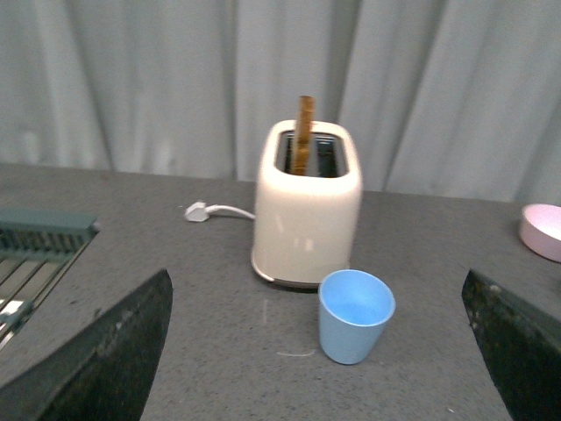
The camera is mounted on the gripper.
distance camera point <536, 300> 487 millimeters
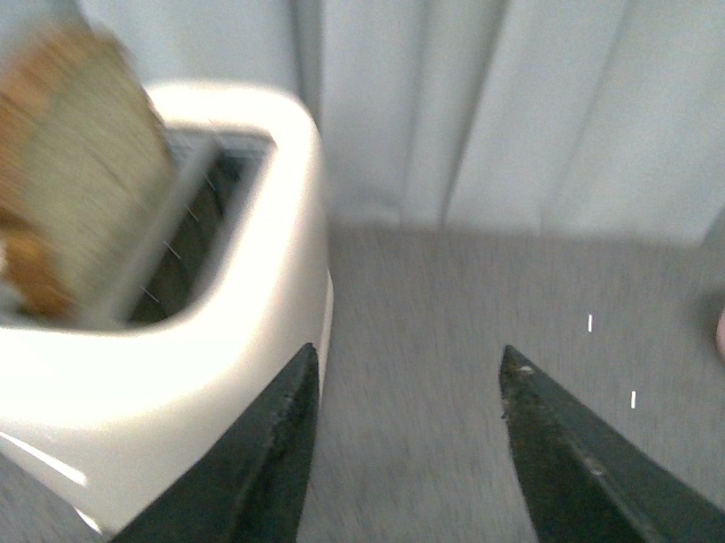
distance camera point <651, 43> 326 millimeters
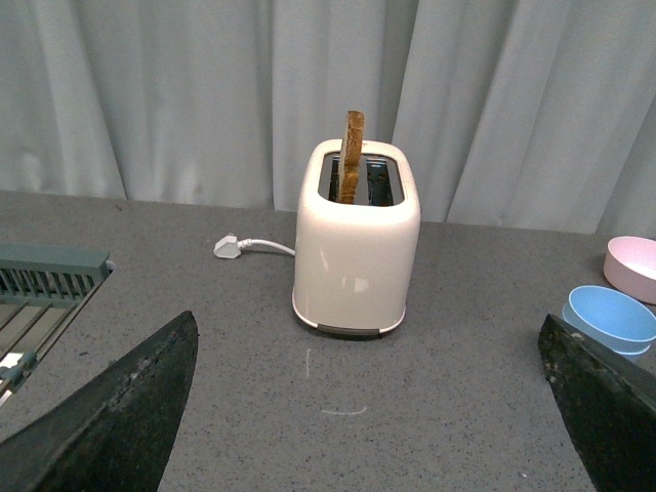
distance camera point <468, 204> 697 millimeters
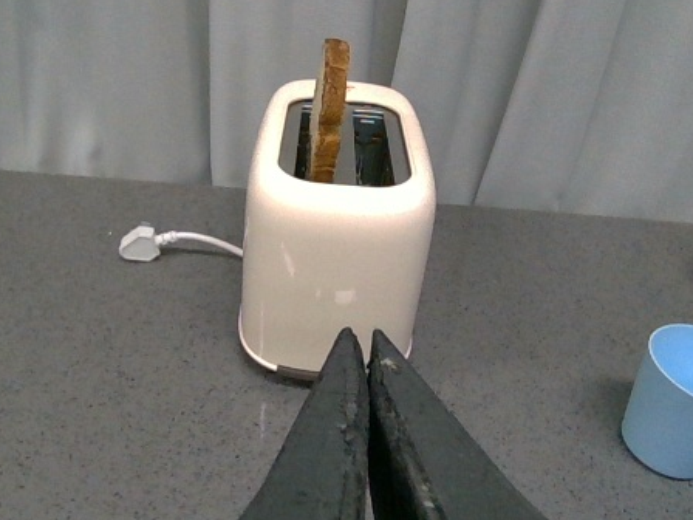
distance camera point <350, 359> 90 millimeters
